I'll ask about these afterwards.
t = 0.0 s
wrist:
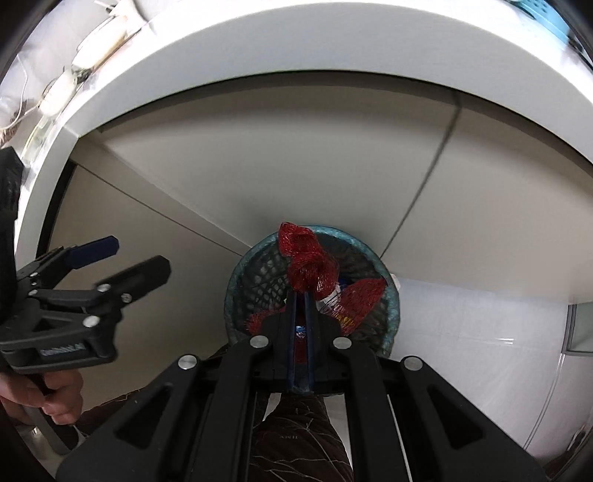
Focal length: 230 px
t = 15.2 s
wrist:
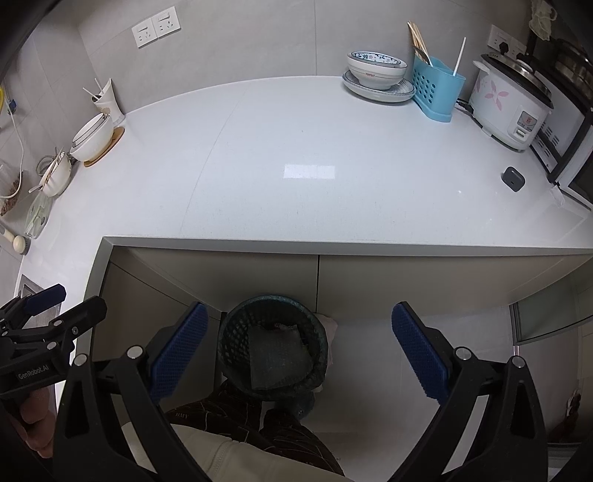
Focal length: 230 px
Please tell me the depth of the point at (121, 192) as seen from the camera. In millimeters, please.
366
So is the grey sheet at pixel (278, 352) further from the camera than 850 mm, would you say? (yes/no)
no
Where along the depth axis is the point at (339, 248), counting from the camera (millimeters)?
300
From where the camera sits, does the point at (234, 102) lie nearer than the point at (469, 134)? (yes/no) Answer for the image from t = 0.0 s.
no
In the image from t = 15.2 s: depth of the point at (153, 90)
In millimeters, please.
536
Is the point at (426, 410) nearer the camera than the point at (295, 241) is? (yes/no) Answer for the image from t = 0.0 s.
yes
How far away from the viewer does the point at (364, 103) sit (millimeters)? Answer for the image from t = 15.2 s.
453
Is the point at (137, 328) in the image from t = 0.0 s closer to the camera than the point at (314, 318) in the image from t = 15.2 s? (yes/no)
yes
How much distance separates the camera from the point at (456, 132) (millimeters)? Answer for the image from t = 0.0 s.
112
